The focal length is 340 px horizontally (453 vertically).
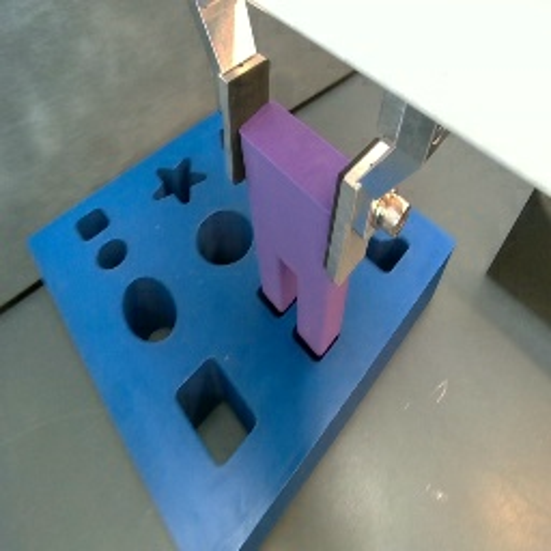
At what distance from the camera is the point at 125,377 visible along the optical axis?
19.9cm

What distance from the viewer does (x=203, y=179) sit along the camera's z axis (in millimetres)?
290

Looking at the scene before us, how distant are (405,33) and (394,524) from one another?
20.8cm

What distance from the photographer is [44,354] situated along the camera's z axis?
10.46 inches

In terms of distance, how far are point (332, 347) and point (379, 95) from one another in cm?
32.4

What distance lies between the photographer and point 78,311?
0.731 ft

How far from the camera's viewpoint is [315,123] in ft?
1.331

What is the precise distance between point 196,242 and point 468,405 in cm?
21.6

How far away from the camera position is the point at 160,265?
24.0cm

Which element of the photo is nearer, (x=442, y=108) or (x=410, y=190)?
(x=442, y=108)

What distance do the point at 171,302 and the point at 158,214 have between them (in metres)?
0.059

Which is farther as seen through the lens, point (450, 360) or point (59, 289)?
point (450, 360)

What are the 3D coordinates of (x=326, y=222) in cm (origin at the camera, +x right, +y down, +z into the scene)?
(2.2, -1.6, 12.9)

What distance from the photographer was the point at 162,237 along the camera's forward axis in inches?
9.94

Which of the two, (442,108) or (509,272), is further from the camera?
(509,272)

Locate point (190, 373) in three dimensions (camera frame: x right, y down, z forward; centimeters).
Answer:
(-4.7, 4.3, 20.0)

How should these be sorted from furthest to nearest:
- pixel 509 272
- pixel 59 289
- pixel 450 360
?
pixel 509 272, pixel 450 360, pixel 59 289

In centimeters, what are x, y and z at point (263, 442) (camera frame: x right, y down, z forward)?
(-0.3, 6.6, 18.0)

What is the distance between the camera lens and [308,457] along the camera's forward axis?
0.184 meters

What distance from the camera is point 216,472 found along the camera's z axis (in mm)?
173

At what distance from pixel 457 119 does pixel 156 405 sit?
0.585 feet

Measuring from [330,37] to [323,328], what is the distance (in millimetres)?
116

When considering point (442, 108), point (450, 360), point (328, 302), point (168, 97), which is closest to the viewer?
point (442, 108)
